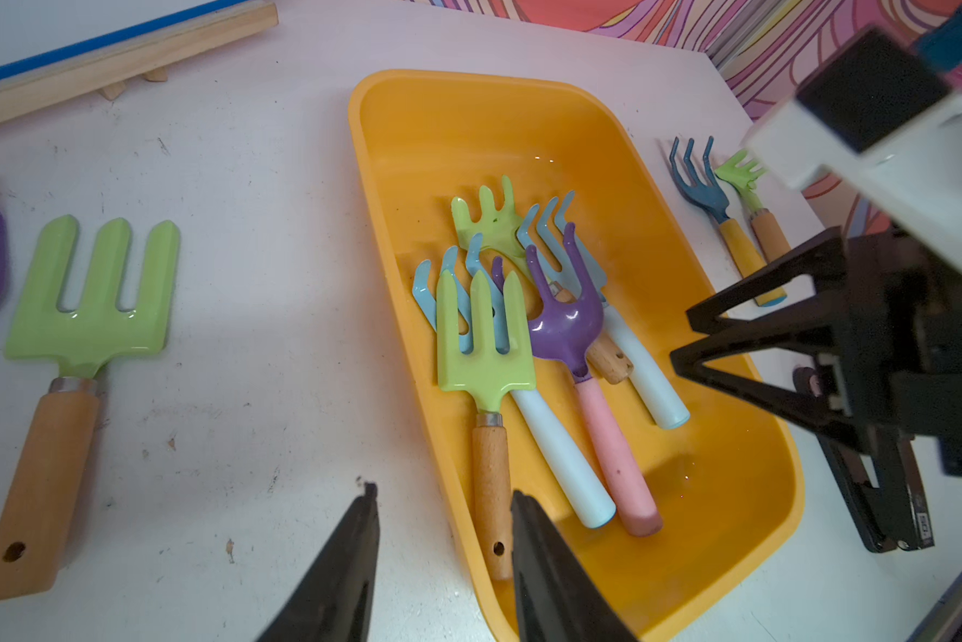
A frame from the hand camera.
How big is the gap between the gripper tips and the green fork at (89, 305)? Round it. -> Around 24 centimeters to the green fork at (89, 305).
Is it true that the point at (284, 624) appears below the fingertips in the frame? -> Yes.
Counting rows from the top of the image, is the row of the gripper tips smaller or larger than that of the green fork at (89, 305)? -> The row number is larger for the gripper tips.
